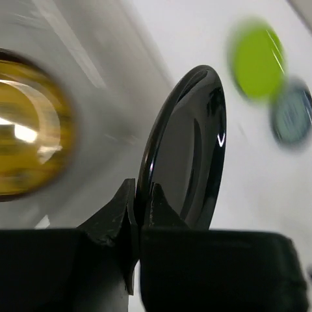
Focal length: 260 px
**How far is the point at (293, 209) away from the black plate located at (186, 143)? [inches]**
My estimate is 21 in.

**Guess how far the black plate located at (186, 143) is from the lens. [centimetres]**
The depth is 19 cm.

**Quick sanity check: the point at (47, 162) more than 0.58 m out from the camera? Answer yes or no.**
no

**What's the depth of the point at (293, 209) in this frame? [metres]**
It's 0.61 m away.

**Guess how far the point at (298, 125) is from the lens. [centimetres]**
It's about 60 cm away.

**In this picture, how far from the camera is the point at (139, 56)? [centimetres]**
I'd estimate 38 cm.

